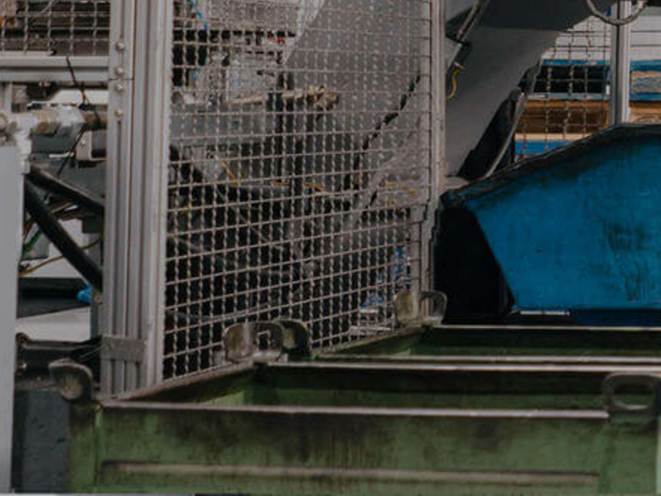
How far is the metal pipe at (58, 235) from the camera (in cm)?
327.3
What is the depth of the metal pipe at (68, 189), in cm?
332.8
